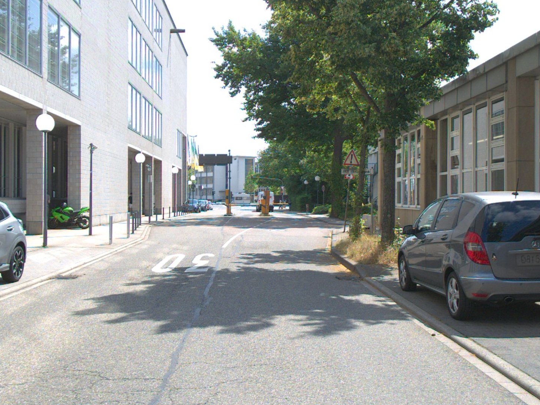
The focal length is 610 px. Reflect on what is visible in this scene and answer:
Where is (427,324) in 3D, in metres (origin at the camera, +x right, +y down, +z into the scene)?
(2.01, 1.49, 7.87)

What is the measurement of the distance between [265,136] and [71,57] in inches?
741

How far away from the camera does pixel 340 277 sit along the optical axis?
41.1ft

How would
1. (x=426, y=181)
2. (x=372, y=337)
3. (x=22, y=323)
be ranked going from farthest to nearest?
(x=426, y=181)
(x=22, y=323)
(x=372, y=337)

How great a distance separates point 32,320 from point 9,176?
21.9 metres

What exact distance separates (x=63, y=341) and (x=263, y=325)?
7.64 ft

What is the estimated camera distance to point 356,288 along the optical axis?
35.7 feet

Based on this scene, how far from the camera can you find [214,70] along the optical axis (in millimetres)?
46575

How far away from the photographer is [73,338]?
663 centimetres

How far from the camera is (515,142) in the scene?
14828 millimetres

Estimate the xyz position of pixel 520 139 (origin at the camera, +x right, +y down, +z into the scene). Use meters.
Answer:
(5.99, -1.44, 14.69)

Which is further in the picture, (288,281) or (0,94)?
(0,94)

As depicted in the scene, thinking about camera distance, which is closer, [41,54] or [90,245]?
[90,245]

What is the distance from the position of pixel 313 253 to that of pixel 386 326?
10.2m

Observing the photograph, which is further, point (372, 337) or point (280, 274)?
point (280, 274)

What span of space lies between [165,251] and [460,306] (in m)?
11.6

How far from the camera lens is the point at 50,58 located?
25.8 m

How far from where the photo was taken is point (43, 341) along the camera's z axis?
6579 millimetres

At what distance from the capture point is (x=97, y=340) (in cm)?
667

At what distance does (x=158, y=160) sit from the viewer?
56.1 metres

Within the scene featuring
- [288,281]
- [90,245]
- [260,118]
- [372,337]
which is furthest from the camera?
[260,118]

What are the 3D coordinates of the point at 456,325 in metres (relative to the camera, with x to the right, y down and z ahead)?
(2.29, 1.45, 7.56)

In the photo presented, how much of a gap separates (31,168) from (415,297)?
18397 millimetres
